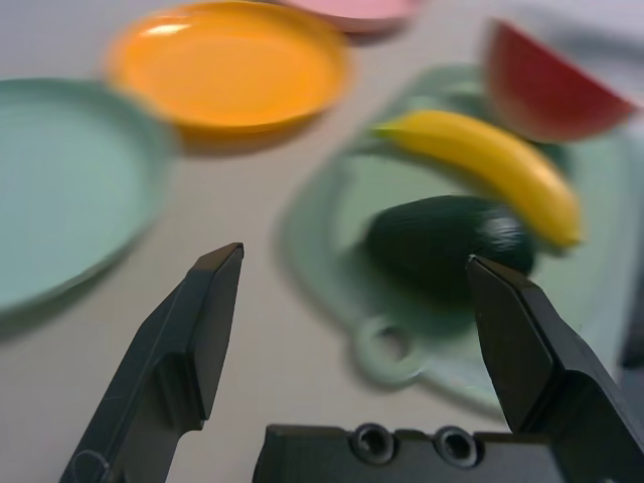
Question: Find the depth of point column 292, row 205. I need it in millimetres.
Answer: 276 mm.

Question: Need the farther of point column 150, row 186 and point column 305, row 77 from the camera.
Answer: Point column 305, row 77.

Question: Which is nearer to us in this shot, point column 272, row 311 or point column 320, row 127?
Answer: Point column 272, row 311.

